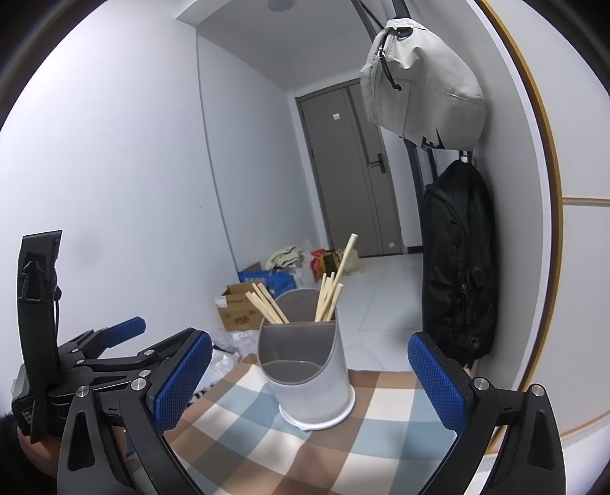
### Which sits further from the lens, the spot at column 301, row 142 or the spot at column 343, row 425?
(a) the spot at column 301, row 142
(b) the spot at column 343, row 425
a

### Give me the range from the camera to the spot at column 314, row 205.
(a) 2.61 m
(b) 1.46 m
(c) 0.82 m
a

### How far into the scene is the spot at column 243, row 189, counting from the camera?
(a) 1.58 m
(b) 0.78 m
a

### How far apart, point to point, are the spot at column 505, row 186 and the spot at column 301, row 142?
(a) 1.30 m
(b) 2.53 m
b

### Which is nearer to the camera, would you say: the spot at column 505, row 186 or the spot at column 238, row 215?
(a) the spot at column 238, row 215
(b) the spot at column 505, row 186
b

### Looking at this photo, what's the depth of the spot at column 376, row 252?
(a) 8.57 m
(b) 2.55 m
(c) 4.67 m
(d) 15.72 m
b

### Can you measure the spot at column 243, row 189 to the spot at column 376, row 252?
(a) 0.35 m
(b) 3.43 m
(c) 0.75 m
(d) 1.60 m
d

